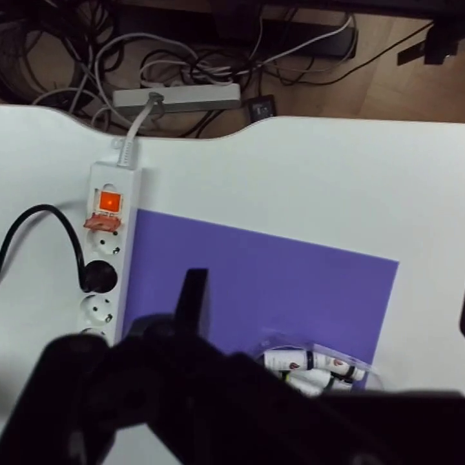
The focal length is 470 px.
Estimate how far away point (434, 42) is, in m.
0.566
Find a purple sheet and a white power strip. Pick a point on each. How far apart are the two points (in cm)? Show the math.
Purple sheet: pixel (297, 288), depth: about 58.4 cm
White power strip: pixel (113, 179), depth: about 50.9 cm
Offset across the image: about 24.0 cm
Depth offset = 58.4 - 50.9 = 7.5 cm
Distance = sqrt(offset across the image^2 + depth offset^2) = sqrt(24.0^2 + 7.5^2) = 25.1 cm
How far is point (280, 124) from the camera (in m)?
0.541
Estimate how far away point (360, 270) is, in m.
0.582
